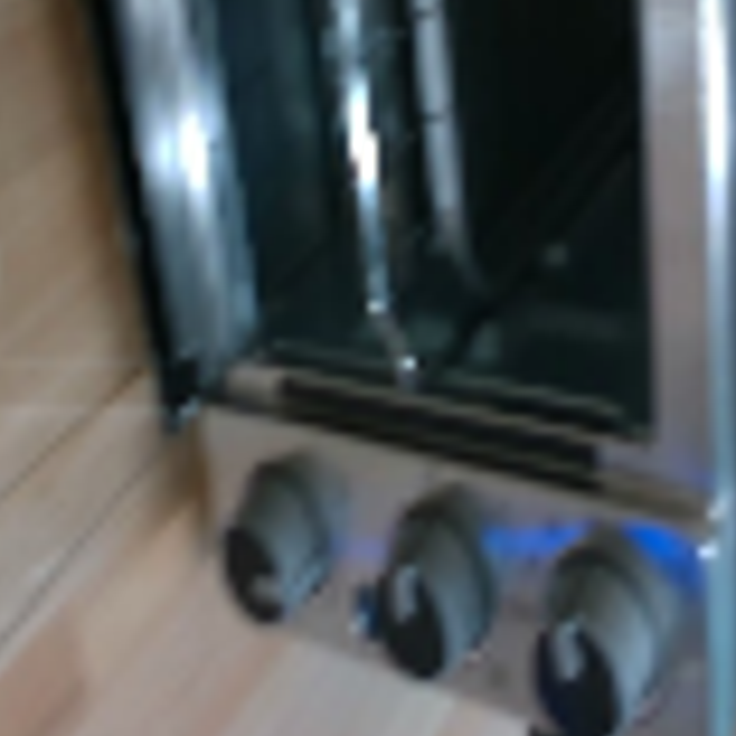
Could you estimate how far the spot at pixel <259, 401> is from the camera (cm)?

43.9

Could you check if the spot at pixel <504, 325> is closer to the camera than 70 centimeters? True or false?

true

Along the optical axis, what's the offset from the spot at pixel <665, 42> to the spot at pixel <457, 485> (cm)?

8.4

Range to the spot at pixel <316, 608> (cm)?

44.8

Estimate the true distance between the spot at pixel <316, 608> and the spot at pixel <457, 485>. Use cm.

8.6

